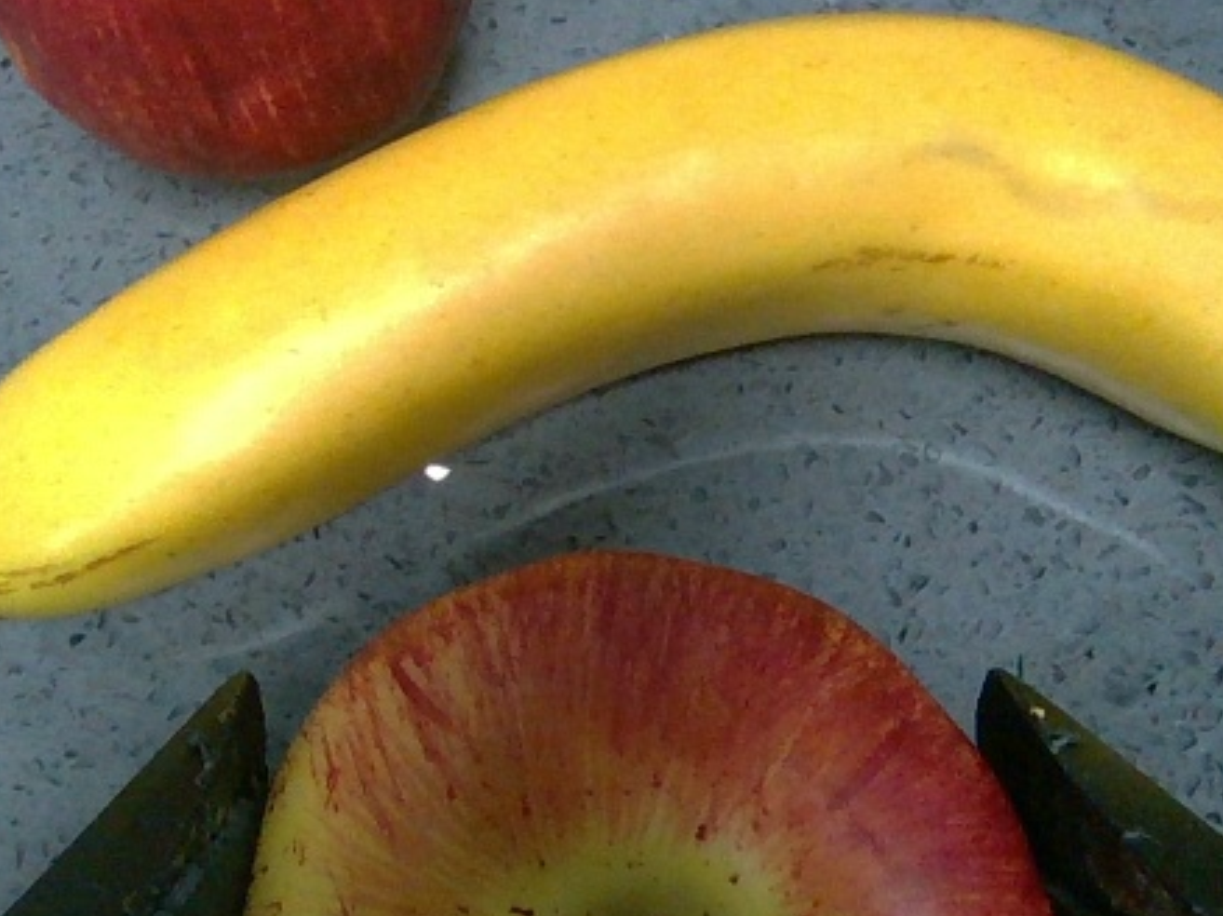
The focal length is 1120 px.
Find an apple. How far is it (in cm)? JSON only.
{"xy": [654, 864], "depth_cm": 7.6}
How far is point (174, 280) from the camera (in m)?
0.130
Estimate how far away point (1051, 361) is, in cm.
14.4
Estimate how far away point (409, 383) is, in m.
0.127
